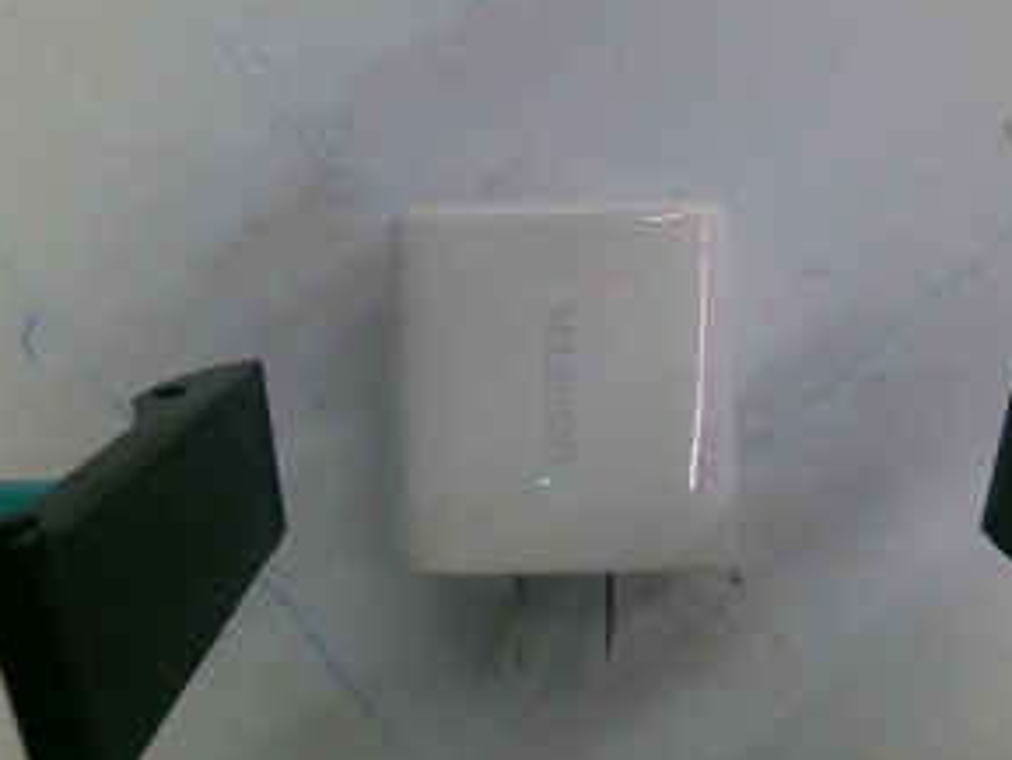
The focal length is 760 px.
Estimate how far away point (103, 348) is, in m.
0.126
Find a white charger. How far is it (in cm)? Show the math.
Location: (562, 372)
Edge pixels: (556, 203), (565, 571)
Size in pixels = √((565 − 556)² + (571 − 203)²) = 368 px
Physical size ≈ 4.6 cm
Distance = focal length × physical size / size in pixels = 760 × 4.6 / 368 = 9.5 cm
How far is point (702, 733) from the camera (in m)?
0.121
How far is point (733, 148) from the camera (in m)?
0.125
